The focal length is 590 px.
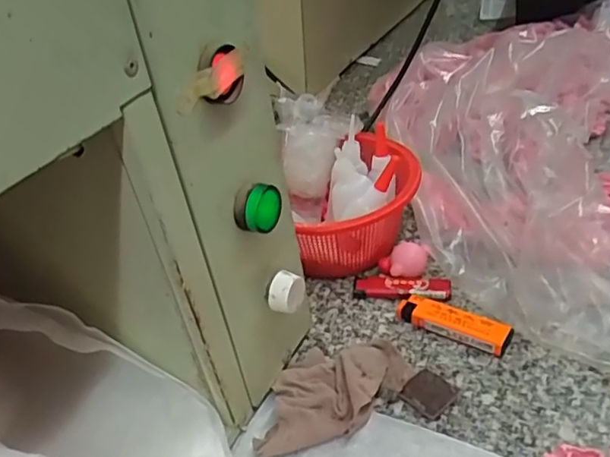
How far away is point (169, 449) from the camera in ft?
1.127

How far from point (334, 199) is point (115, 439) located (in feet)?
0.817

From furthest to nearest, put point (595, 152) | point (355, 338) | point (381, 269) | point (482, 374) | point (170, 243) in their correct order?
point (595, 152), point (381, 269), point (355, 338), point (482, 374), point (170, 243)

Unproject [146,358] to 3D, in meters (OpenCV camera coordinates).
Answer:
(-0.099, 0.081, 0.364)

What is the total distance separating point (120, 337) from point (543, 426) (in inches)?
10.47

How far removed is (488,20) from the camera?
917 mm

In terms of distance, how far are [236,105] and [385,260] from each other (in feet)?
0.733

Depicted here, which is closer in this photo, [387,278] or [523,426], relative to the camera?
[523,426]

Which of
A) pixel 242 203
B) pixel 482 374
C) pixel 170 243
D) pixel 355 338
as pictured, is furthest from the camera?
pixel 355 338

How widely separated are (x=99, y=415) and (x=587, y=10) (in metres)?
0.718

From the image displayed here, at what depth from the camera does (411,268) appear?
474 mm

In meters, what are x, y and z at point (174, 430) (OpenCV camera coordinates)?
(-0.079, 0.122, 0.355)

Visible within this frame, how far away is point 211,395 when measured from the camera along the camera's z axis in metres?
0.356

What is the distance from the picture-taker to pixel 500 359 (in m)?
0.409

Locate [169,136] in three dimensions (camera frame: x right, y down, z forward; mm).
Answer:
(-63, -43, 272)

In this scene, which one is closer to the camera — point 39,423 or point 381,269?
point 39,423

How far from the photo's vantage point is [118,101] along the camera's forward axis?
0.238 meters

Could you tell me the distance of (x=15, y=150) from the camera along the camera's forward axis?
0.662ft

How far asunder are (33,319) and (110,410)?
7.7 centimetres

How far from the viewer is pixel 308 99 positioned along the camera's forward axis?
530mm

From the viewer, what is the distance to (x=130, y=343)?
36.3 centimetres

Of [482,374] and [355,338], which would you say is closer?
[482,374]

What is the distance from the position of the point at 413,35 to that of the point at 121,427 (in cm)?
76.3
